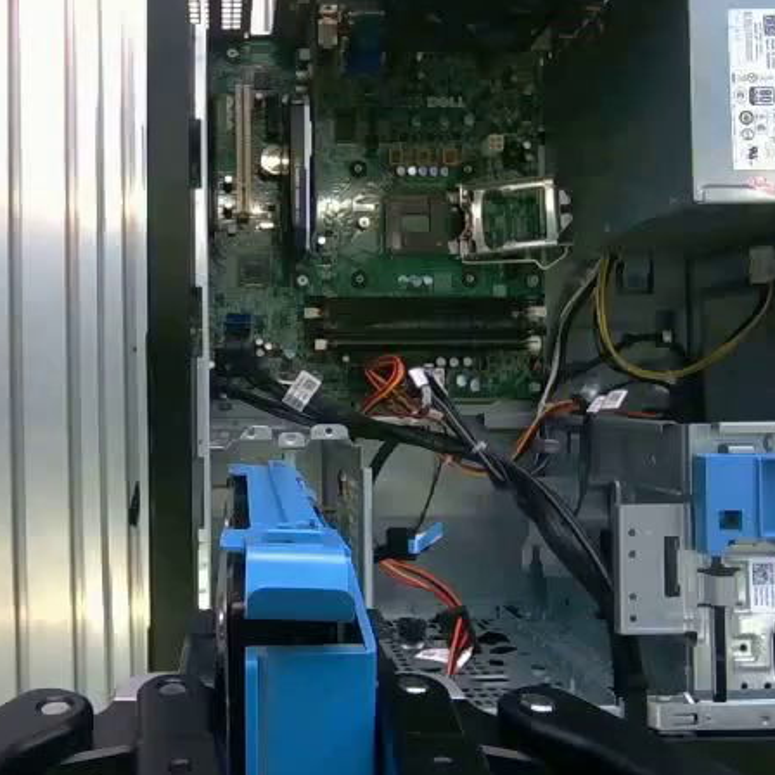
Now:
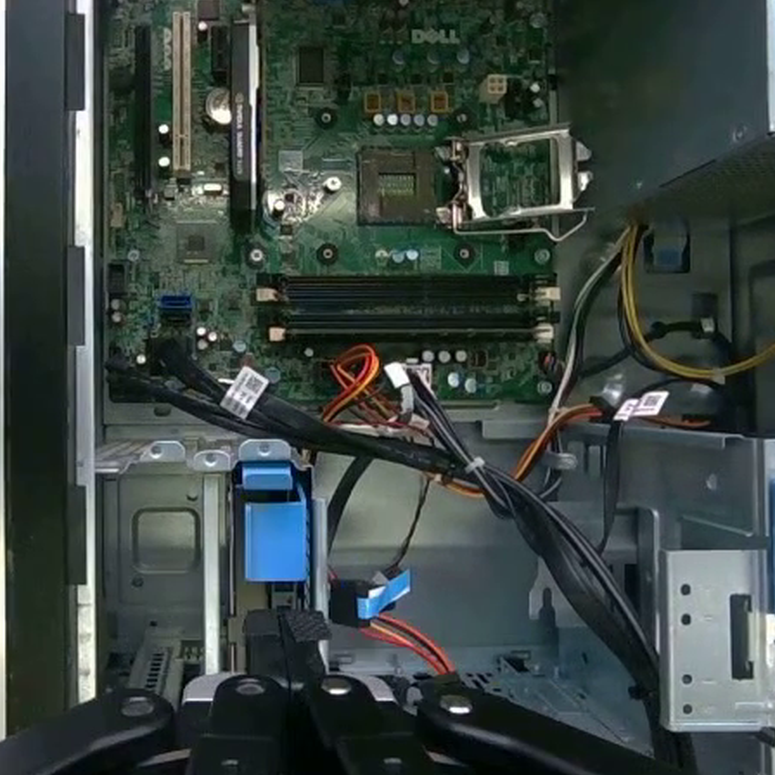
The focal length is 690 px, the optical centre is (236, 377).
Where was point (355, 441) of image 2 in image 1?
[387, 429]
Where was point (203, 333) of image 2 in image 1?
[260, 343]
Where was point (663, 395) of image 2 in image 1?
[623, 392]
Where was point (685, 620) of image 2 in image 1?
[632, 554]
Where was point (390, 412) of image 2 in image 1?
[412, 407]
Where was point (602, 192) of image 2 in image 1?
[580, 231]
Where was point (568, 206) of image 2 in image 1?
[553, 241]
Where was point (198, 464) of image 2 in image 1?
[281, 442]
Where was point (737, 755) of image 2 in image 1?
[669, 651]
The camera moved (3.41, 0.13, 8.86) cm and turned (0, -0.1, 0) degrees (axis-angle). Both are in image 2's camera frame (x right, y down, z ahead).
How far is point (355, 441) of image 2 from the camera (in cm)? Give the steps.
Match in image 1: (387, 429)
Lens distortion: small
Without the rotation = (387, 429) rotated by (0, 0.1, 0) degrees = (388, 429)
Shift in x = 388 - 355 = 33 px
Pixels from centre = 388 - 236 = 152 px
Depth = (focal length * move right - pixels from centre * move ahead) / shift = (690 * 3.41 - 152 * 8.86) / 33 = (2352.9 - 1346.72) / 33 = 1006.18 / 33 = 30.5 cm
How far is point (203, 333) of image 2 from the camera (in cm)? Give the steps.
Match in image 1: (260, 343)
Lens distortion: small
Without the rotation = (260, 343) rotated by (0, 0.1, 0) degrees = (261, 343)
Shift in x = 261 - 203 = 58 px
Pixels from centre = 261 - 236 = 25 px
Depth = (focal length * move right - pixels from centre * move ahead) / shift = (690 * 3.41 - 25 * 8.86) / 58 = (2352.9 - 221.5) / 58 = 2131.4 / 58 = 36.7 cm
